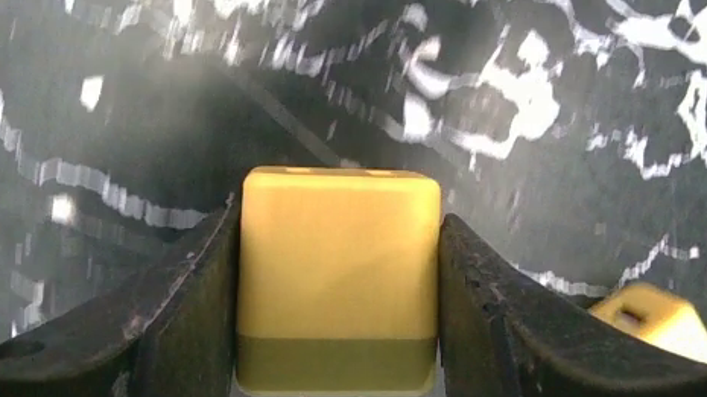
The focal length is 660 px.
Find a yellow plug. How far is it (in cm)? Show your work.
Position in the image: (339, 225)
Edge pixels: (334, 395), (341, 169)
Size in the image = √((341 - 334)² + (395 - 169)²) = 226 px
Real size ≈ 4.5 cm
Distance = focal length × real size / size in the image = 660 × 4.5 / 226 = 13.1 cm
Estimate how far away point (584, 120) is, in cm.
16.5
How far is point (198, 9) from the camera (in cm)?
14.8
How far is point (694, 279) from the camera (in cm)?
17.3
